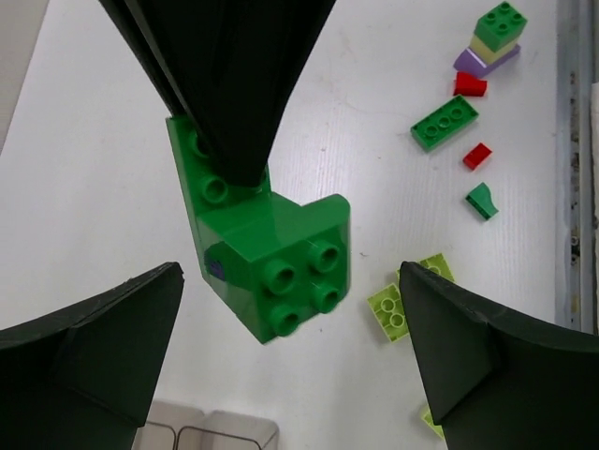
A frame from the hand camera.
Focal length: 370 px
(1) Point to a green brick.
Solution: (271, 253)
